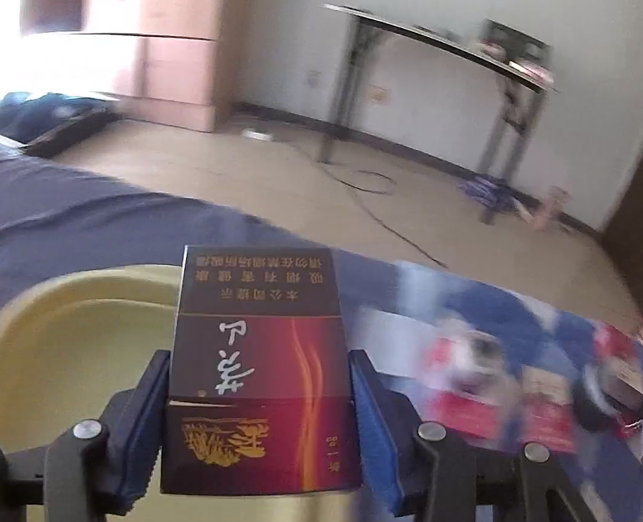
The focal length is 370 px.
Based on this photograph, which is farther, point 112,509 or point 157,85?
point 157,85

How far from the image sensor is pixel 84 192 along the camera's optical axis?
13.03 inches

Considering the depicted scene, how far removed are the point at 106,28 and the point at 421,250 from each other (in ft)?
5.107

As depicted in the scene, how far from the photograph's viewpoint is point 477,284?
1.231 ft

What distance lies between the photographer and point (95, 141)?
4.205 feet

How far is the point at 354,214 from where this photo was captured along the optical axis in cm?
130.1

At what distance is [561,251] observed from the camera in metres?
1.568

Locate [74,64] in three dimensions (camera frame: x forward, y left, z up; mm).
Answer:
(1262, 1090, 919)

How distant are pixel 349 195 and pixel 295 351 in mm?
1308

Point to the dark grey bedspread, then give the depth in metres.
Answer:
(30, 234), 0.272 metres

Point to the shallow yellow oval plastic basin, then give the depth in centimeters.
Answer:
[67, 388], 18.5 centimeters

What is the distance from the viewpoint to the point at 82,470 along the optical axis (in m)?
0.054

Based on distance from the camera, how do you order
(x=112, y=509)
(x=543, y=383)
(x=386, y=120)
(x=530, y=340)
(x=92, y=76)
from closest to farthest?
(x=112, y=509) → (x=543, y=383) → (x=530, y=340) → (x=92, y=76) → (x=386, y=120)

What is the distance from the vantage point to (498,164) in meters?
1.720

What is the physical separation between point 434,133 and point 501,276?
0.806 metres

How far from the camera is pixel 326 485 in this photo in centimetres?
8.7

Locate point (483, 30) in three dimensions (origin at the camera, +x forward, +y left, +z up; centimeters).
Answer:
(134.9, -78.1, 101.9)

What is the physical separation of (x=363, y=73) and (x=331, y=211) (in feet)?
2.603

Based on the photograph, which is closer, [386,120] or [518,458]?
[518,458]
